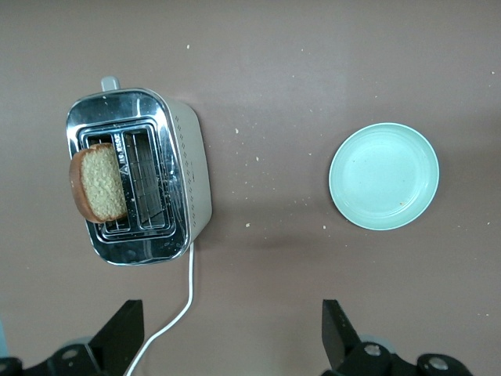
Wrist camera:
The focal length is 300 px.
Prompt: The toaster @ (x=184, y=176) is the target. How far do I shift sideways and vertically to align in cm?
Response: Translate 8.6 cm to the left and 6.0 cm up.

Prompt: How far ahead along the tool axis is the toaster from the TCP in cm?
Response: Around 26.5 cm to go.

